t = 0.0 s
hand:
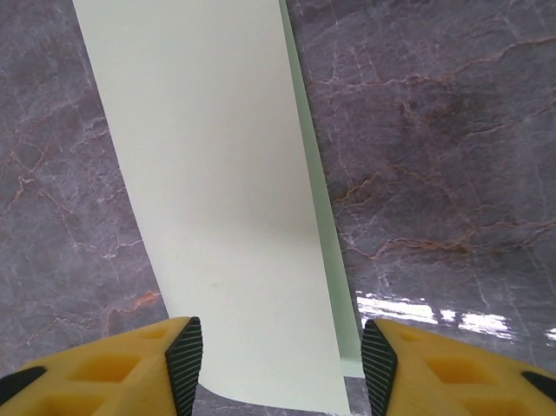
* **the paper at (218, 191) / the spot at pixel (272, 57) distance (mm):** 58
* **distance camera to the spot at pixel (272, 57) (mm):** 122
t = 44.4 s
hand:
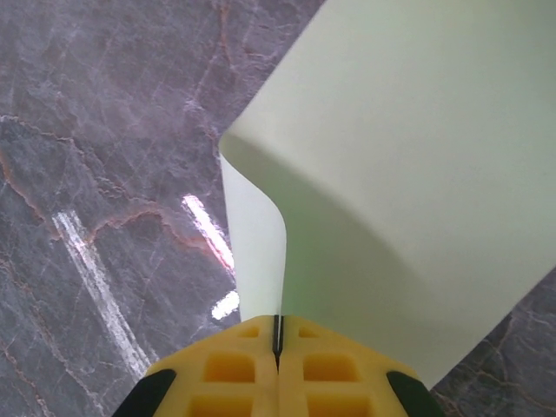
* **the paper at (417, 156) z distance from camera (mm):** 84
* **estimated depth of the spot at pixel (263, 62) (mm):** 115
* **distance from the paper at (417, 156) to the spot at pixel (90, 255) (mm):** 130
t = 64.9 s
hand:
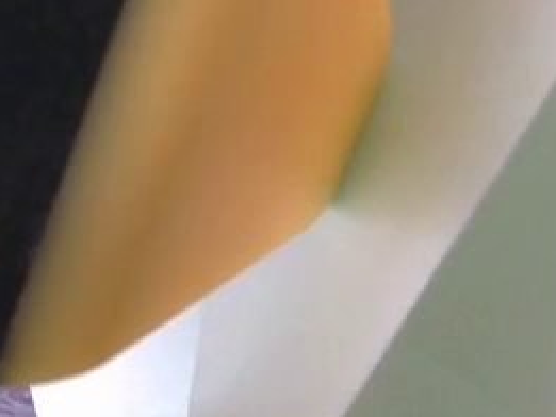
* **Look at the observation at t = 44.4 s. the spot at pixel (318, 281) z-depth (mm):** 91
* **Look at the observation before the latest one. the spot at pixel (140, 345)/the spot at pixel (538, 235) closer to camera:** spot at pixel (538, 235)
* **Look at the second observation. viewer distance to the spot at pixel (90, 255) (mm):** 140
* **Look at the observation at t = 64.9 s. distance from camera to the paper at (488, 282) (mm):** 90
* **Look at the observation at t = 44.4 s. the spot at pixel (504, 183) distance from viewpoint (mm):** 89
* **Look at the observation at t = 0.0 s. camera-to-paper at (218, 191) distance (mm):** 145
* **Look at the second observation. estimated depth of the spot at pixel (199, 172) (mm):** 122
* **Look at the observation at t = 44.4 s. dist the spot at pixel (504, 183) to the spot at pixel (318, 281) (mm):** 56
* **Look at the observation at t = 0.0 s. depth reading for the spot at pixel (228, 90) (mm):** 132
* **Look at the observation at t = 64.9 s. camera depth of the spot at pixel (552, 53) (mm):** 88
